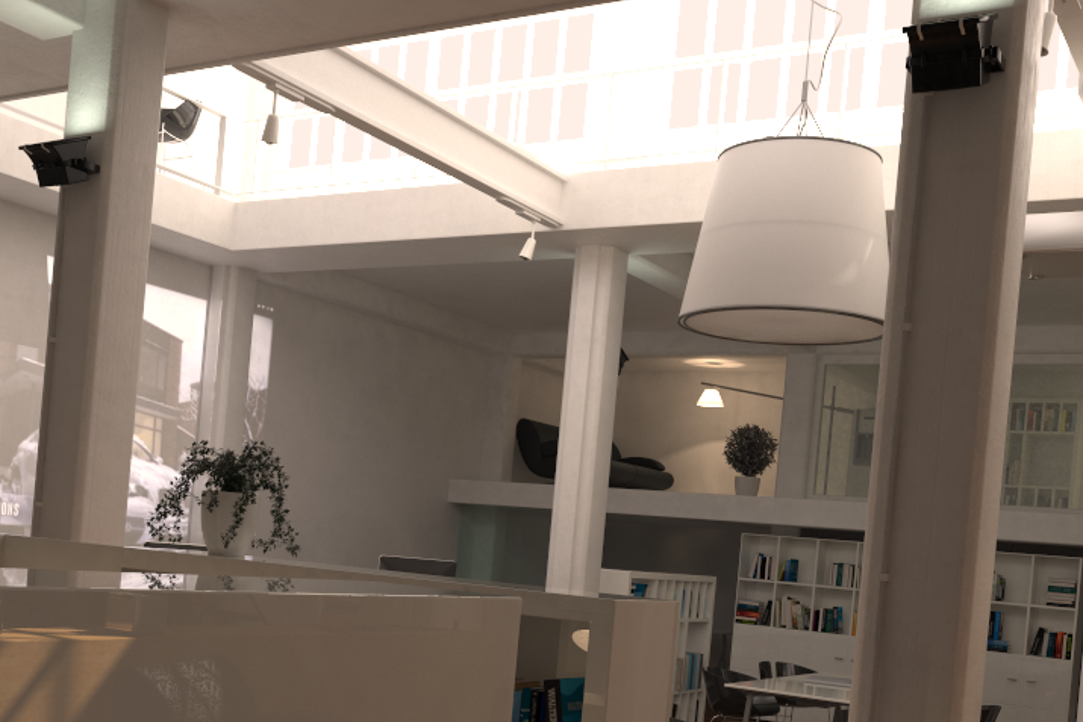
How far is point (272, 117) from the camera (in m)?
8.967
